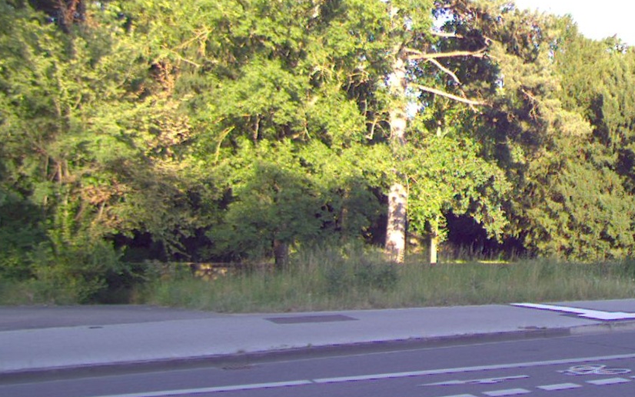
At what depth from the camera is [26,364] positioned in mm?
9963

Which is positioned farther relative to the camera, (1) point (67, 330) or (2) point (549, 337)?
(1) point (67, 330)

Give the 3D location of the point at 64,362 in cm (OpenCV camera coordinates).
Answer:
(-311, 200, 1016)

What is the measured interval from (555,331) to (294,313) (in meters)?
4.92

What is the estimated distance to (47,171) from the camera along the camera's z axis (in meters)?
24.2

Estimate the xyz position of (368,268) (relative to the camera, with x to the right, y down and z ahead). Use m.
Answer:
(1.27, 1.62, 18.36)

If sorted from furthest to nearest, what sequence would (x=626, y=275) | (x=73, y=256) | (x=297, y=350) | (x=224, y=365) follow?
(x=73, y=256) → (x=626, y=275) → (x=297, y=350) → (x=224, y=365)

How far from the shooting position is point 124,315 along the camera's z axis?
14.5 metres

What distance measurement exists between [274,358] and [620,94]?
4784 centimetres

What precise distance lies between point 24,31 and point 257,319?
12.2 meters

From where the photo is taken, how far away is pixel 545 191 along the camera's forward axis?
5536 cm

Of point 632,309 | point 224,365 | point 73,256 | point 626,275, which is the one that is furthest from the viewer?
point 73,256

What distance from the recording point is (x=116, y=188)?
75.6 feet

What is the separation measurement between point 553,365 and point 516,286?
998 centimetres

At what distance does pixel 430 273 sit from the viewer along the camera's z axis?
63.3 feet

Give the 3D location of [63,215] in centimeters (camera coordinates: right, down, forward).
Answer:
(-691, 49, 2275)

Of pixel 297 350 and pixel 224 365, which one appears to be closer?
pixel 224 365

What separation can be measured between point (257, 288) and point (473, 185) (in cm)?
3139

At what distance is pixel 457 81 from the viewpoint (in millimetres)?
43625

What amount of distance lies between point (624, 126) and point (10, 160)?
40674 mm

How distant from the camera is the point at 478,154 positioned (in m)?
46.1

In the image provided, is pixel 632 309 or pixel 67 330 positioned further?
pixel 632 309

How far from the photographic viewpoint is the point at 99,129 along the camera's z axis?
70.3 ft
